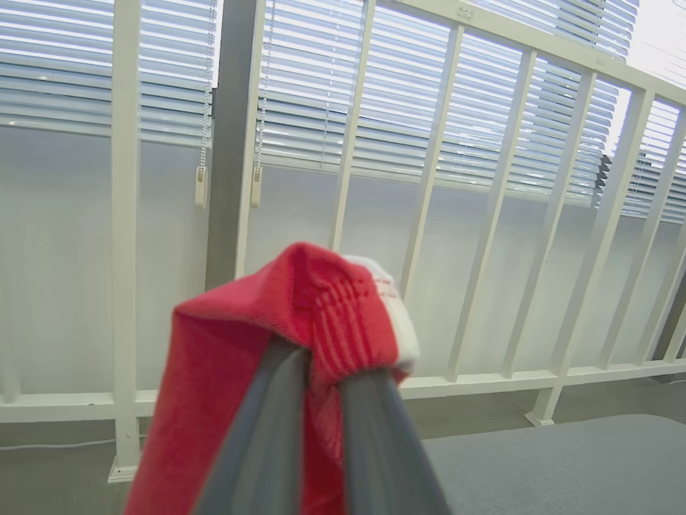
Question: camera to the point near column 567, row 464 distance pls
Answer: 0.501 m

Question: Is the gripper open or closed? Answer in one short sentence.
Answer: The gripper is closed on some fabric.

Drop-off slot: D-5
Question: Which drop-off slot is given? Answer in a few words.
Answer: Slot D-5

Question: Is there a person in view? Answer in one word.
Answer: No

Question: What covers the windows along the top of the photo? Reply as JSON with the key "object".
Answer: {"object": "blinds"}

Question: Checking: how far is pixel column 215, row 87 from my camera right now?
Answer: 0.716 m

